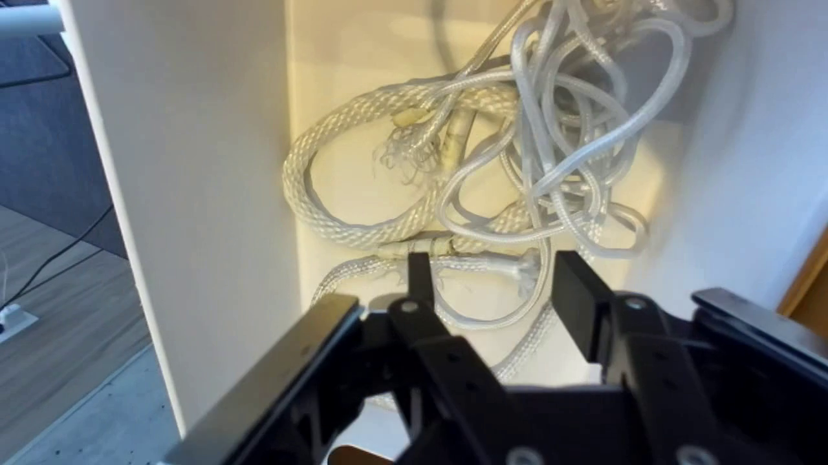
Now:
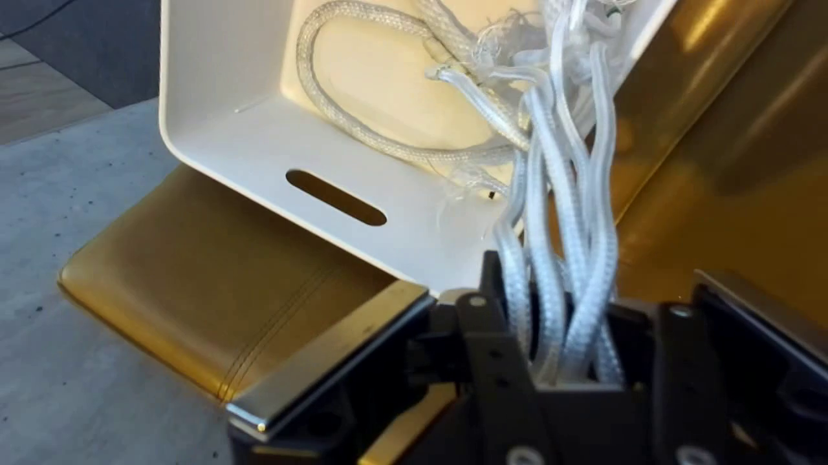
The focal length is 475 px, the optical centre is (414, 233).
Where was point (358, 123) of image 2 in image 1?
hidden
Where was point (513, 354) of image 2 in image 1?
on the gripper
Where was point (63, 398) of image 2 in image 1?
out of view
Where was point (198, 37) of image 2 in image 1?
[205, 357]
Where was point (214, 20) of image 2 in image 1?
[217, 334]
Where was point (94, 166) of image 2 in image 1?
[147, 414]
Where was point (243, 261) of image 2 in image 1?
out of view
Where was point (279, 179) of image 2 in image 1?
out of view
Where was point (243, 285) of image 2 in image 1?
out of view
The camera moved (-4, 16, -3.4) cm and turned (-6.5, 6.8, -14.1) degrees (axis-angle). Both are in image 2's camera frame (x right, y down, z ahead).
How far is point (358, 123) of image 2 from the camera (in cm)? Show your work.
In image 1: hidden, so can't triangulate
Depth by eye: about 48.5 cm
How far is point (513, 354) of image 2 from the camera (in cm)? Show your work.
In image 1: it moves with the camera, so can't triangulate
Depth by eye: about 9.7 cm
